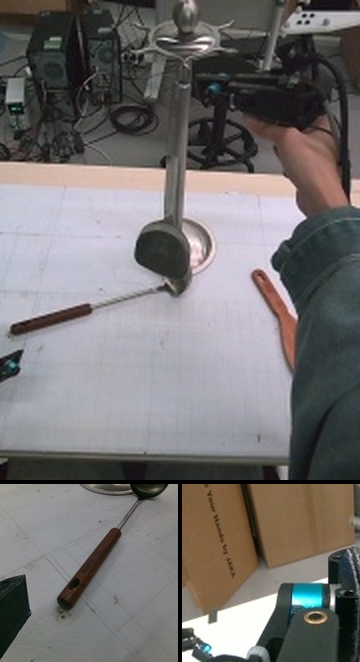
- Need the farther of pixel 328,498 and pixel 215,526 from the camera.
- Pixel 328,498 is the farther one.
- Need the farther of pixel 258,488 and pixel 354,589 from the camera.
- Pixel 258,488 is the farther one.
- How far does the camera sit from pixel 301,533, in m? Roughly is fine.
- 2.0 metres or so.
- What's the z-distance of pixel 242,502 from the camera, in m? Roughly is fine.
- Approximately 1.9 metres.
- Let me know the depth of pixel 232,507. (Unit: m) Roughly is fine.
- 1.8 metres or so.
- how far pixel 301,533 from pixel 215,526
(Unit: m) Roughly is fine.
- 0.6 metres or so.
- How far are pixel 354,589 and pixel 242,502 from each other, in m? Roughly is fine.
- They're about 1.9 metres apart.
- Measure pixel 328,498 to pixel 258,488, straight line. (Unit: m) Roughly is fine.
- roughly 0.5 metres
